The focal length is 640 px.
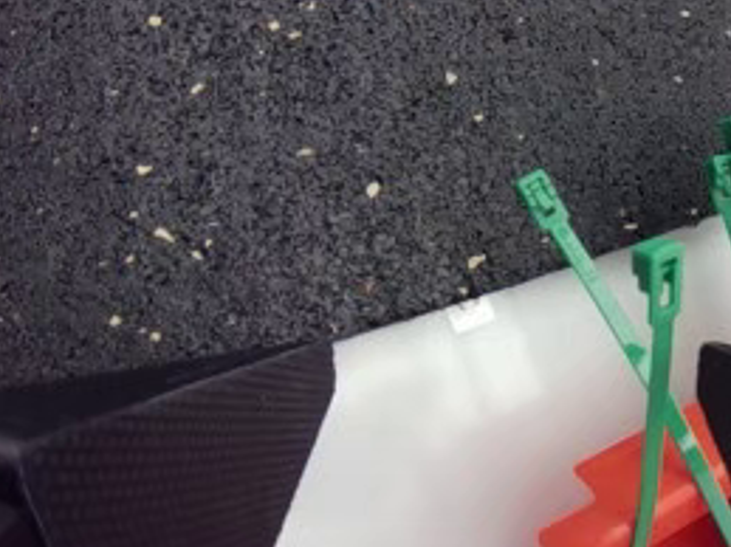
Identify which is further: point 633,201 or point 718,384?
point 633,201

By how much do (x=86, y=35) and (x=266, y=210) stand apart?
8.6cm

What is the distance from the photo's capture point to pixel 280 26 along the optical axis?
19.8cm

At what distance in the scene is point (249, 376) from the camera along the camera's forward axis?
87 mm

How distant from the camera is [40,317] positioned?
0.17 m

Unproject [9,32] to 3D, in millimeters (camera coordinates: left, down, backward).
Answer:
(126, -74, -184)

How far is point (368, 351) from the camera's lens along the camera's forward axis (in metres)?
0.20

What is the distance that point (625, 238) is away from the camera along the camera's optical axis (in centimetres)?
20.3

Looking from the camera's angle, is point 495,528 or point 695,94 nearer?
point 495,528

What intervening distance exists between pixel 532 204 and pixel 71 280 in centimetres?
13.4

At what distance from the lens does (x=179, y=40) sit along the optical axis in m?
0.19

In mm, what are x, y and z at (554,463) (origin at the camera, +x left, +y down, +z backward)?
(-60, 64, -200)

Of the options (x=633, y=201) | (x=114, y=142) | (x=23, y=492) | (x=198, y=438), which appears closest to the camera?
(x=23, y=492)

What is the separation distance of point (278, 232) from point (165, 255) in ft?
0.11

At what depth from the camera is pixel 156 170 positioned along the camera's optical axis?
0.608 feet

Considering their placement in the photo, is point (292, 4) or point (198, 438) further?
point (292, 4)

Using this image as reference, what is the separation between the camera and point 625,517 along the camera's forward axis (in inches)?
5.21

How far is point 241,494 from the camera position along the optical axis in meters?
0.09

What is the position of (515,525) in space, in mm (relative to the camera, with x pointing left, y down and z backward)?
(-45, 84, -196)

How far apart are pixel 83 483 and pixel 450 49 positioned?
185mm

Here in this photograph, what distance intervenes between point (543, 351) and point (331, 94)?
0.11 metres

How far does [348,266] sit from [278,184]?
3.2 centimetres

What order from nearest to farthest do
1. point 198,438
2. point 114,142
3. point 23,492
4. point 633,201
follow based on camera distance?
point 23,492
point 198,438
point 114,142
point 633,201
